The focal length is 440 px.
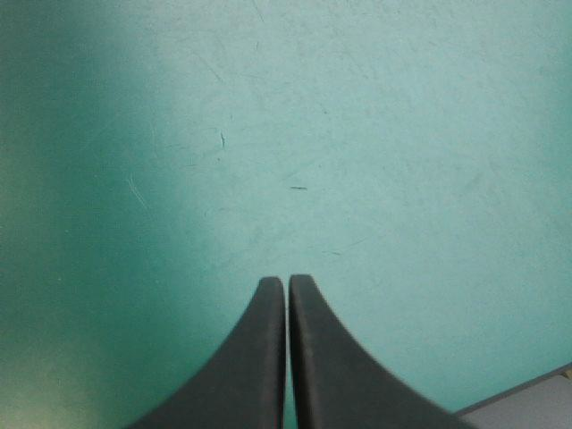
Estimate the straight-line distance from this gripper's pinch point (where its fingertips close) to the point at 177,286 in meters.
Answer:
0.113

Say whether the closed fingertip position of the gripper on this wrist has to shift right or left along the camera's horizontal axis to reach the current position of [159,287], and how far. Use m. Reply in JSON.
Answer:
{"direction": "left", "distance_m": 0.062}

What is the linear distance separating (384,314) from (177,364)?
4.07 inches

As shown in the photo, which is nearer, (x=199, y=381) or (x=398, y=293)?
(x=199, y=381)

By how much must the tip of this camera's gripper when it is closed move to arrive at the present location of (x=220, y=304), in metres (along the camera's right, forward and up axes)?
(-0.032, 0.098, -0.024)

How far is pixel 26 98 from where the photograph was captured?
245mm

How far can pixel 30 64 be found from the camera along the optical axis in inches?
9.92

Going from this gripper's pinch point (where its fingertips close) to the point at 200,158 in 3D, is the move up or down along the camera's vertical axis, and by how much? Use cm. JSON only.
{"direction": "up", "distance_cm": 5.0}

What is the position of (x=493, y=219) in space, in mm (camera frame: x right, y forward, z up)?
(117, 247, -15)

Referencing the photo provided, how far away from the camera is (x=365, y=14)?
288 millimetres

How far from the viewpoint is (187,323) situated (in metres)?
0.213

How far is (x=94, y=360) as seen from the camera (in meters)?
0.204

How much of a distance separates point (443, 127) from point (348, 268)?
0.106 meters

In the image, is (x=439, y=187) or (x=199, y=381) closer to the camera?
(x=199, y=381)

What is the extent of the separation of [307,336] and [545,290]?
202mm

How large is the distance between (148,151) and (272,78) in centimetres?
8.4

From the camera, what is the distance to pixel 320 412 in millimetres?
61

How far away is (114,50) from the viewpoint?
0.261 metres

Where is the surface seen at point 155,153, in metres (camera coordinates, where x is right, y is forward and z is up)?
(-0.069, 0.241, 0.021)

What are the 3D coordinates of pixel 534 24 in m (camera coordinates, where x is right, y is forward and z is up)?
(0.168, 0.299, 0.113)

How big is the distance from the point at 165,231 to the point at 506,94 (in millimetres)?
220

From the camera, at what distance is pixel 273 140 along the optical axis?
250 millimetres

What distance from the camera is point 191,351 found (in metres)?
0.209

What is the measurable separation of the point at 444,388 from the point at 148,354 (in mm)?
142
